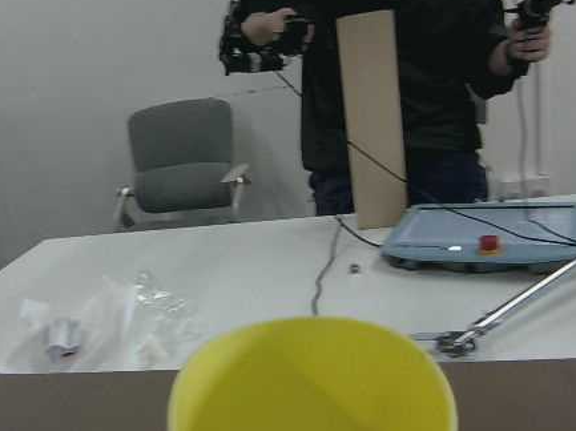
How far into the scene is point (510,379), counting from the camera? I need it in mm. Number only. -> 535
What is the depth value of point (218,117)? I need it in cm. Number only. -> 237.9
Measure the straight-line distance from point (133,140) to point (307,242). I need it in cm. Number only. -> 159.6
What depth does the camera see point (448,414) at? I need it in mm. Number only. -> 144
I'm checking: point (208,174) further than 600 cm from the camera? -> no
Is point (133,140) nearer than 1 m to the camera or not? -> no
